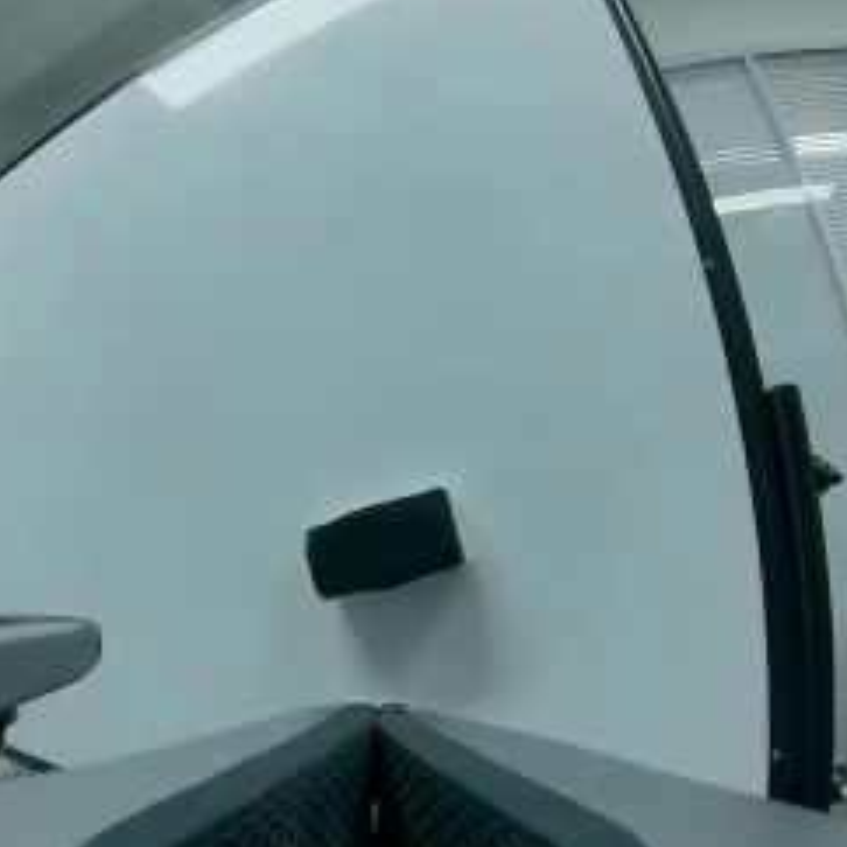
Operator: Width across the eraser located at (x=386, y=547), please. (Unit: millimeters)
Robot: Best guess: 56 millimeters.
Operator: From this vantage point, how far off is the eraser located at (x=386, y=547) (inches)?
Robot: Its depth is about 13.1 inches.
